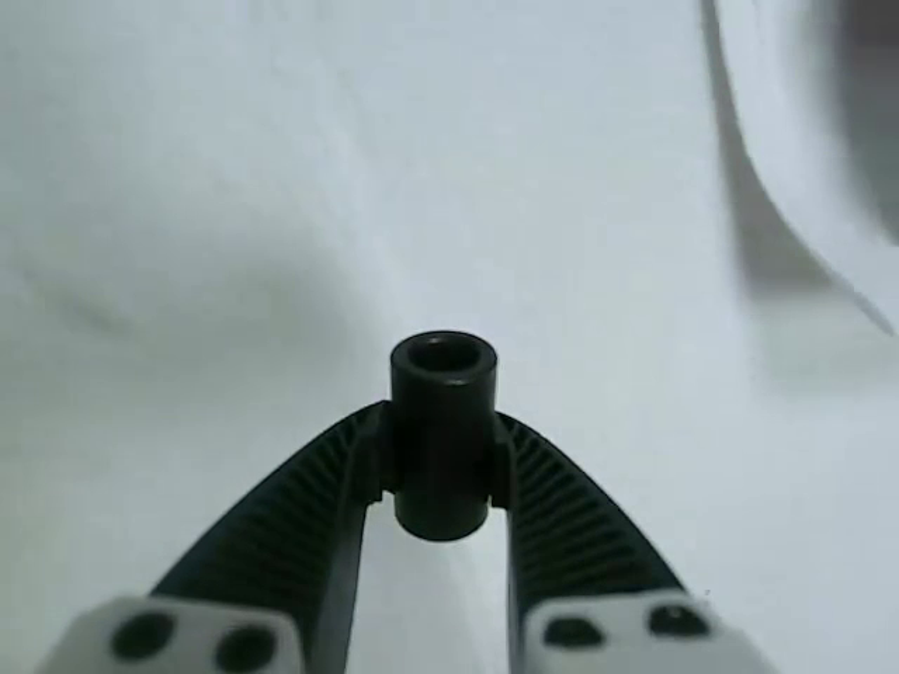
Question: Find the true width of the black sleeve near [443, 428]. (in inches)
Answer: 0.8 in.

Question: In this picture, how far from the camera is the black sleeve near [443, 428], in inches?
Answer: 4.7 in.

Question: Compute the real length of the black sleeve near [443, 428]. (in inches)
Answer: 1.7 in.

